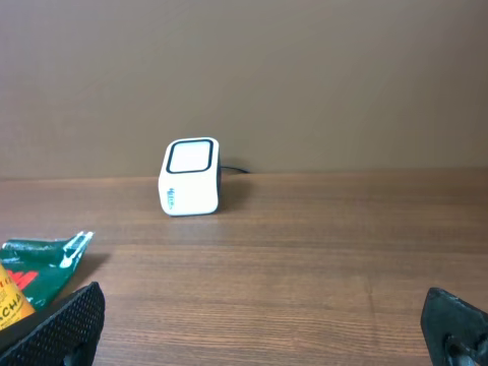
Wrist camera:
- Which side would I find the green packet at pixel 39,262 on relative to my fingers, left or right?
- Looks like left.
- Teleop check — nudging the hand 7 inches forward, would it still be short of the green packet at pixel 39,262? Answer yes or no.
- Yes
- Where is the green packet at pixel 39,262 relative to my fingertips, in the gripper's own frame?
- Move the gripper 10.9 inches left, 7.3 inches down and 9.8 inches forward.
